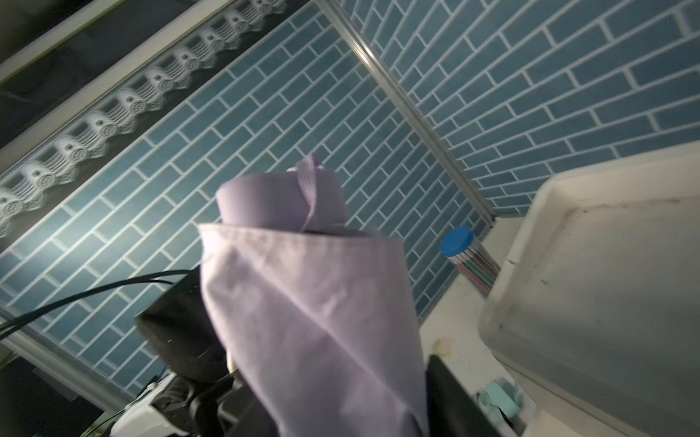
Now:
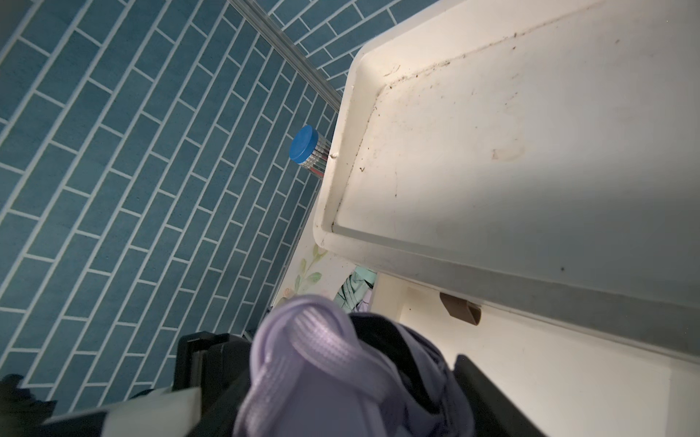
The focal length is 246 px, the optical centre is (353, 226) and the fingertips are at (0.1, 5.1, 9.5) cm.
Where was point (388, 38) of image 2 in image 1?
[595, 171]
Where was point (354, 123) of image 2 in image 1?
[538, 236]
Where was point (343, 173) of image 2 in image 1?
[521, 280]
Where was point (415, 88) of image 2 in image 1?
[623, 217]
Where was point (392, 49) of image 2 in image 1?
[595, 180]
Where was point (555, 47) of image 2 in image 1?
out of view
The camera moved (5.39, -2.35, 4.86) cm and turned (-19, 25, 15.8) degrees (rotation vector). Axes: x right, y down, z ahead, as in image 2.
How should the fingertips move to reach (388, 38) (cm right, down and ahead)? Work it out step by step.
Match in image 1: (595, 171)
Lens distortion: small
Corrected for the turn = (595, 171) rotated by (19, -25, -15.8) degrees = (431, 56)
Disparity in x = 431 - 388 = 43 px
Pixels from centre = 431 - 353 = 78 px
Depth = (focal length · move right - pixels from centre · move ahead) / disparity = (246 · 5.39 - 78 · 4.86) / 43 = (1325.94 - 379.08) / 43 = 946.86 / 43 = 22.0 cm
Right of the camera ≈ 3.2 cm
Down from the camera ≈ -15.7 cm
From the fingertips = (right, down, depth) - fingertips = (3.2, -15.7, 22.0) - (0.1, 5.1, 9.5) = (3.1, -20.8, 12.5) cm
Would the fingertips close on that exact spot? no
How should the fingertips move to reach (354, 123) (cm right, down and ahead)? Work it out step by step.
Match in image 1: (538, 236)
Lens distortion: small
Corrected for the turn = (538, 236) rotated by (19, -25, -15.8) degrees = (398, 126)
Disparity in x = 398 - 354 = 44 px
Pixels from centre = 398 - 353 = 45 px
Depth = (focal length · move right - pixels from centre · move ahead) / disparity = (246 · 5.39 - 45 · 4.86) / 44 = (1325.94 - 218.7) / 44 = 1107.24 / 44 = 25.2 cm
Right of the camera ≈ 0.1 cm
Down from the camera ≈ -9.9 cm
From the fingertips = (right, down, depth) - fingertips = (0.1, -9.9, 25.2) - (0.1, 5.1, 9.5) = (0.0, -15.0, 15.7) cm
Would the fingertips close on that exact spot? no
